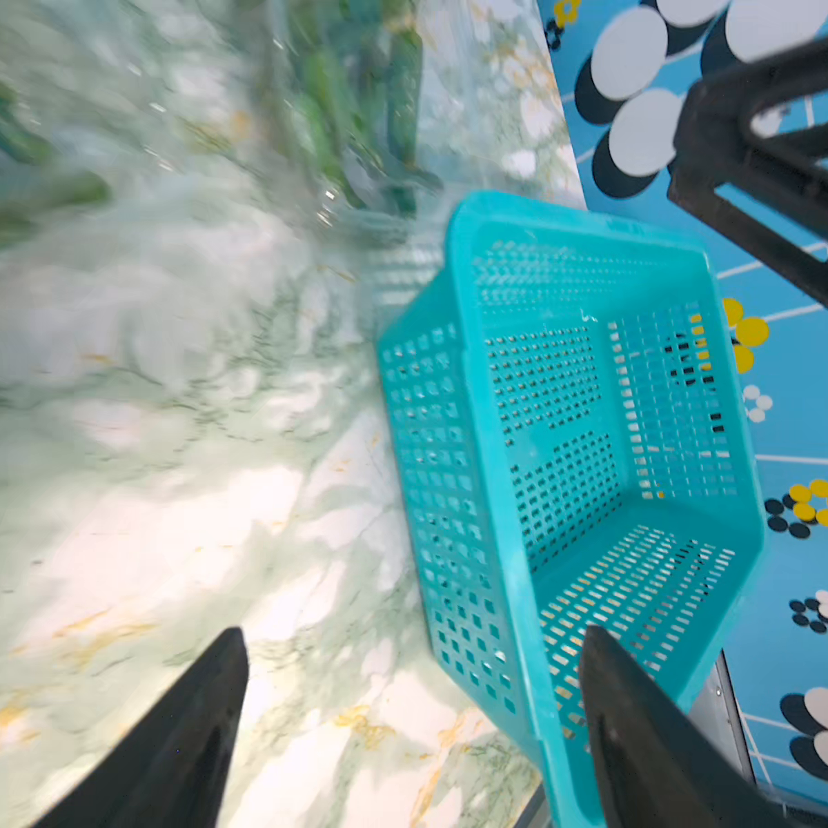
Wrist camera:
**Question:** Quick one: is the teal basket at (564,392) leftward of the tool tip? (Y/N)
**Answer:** N

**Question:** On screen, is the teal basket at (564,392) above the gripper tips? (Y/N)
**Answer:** Y.

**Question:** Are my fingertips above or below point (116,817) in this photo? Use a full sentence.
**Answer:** The fingertips appear above point (116,817) in the photo.

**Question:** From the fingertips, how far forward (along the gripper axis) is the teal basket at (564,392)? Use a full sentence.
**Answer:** Along the tool axis, the teal basket at (564,392) sits beyond the tool tip by 304 mm.

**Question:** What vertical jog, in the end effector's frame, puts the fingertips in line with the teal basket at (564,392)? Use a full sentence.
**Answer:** The up/down offset of the teal basket at (564,392) from the tool axis, in gripper coordinates, is 101 mm down.

